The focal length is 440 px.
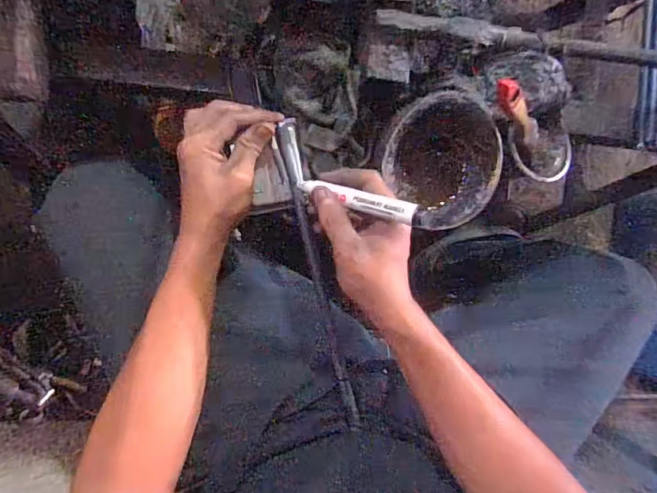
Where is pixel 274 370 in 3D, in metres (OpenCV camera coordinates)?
(-0.054, 0.125, 0.441)

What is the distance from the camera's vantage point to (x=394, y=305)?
1.209 feet

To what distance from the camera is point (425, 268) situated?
3.114 ft

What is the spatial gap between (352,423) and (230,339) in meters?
0.147

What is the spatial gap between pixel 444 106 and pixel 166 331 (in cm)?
31.5

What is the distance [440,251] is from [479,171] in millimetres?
487

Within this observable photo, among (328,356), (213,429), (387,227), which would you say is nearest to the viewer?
(387,227)

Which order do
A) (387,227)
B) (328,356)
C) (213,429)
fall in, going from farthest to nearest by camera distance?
(328,356) > (213,429) > (387,227)

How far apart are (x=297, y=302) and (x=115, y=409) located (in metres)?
0.196

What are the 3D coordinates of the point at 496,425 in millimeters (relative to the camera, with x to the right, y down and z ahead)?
(140, 150, 368)

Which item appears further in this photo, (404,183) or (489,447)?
(404,183)

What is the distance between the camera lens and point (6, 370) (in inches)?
36.35

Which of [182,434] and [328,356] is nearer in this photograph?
[182,434]

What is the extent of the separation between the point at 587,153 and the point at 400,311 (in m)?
0.649

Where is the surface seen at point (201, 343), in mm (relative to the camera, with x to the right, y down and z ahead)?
(-112, 86, 390)

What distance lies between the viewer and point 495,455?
36.9cm

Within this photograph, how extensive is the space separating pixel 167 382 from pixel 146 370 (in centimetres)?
2.1

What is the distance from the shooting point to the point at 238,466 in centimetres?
39.9

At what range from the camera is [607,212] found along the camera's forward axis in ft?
2.713

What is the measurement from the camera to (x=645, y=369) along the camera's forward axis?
105.1 centimetres

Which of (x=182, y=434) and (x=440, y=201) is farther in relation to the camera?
(x=440, y=201)

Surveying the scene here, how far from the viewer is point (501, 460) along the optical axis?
36.7 cm

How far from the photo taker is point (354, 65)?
41.3cm
